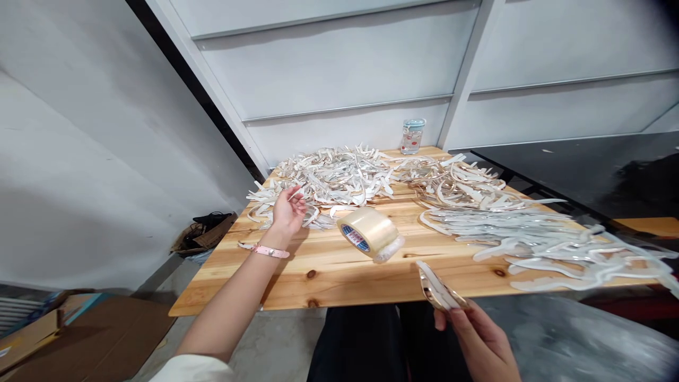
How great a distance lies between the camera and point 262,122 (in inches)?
28.49

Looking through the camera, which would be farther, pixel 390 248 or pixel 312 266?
pixel 312 266

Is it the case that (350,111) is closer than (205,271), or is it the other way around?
(205,271)

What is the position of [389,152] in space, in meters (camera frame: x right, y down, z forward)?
(0.236, -0.259, 0.824)

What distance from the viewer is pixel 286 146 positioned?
0.81m

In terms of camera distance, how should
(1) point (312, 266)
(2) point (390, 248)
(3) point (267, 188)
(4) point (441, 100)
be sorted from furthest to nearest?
(4) point (441, 100)
(3) point (267, 188)
(1) point (312, 266)
(2) point (390, 248)

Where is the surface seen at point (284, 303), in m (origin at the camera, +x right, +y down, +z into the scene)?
(-0.091, 0.244, 0.271)

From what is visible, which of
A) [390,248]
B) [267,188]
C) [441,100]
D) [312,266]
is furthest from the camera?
[441,100]

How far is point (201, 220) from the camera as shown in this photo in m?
1.24

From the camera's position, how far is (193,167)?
111.4 centimetres

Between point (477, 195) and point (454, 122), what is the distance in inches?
20.57

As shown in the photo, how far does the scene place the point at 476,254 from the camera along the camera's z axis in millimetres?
308

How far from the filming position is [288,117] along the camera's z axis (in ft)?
2.36

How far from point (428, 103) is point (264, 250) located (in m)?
0.89

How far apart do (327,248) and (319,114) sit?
2.311 ft

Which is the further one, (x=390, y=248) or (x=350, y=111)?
(x=350, y=111)

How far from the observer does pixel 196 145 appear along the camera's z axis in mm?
1074

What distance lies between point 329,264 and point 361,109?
0.77 meters

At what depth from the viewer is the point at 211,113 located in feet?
3.80

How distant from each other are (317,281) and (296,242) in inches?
4.64

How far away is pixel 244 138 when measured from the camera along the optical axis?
71.1cm

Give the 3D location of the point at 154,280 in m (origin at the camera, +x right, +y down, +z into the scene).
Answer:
(-1.224, 0.779, 1.097)

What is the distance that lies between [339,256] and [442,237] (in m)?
0.22
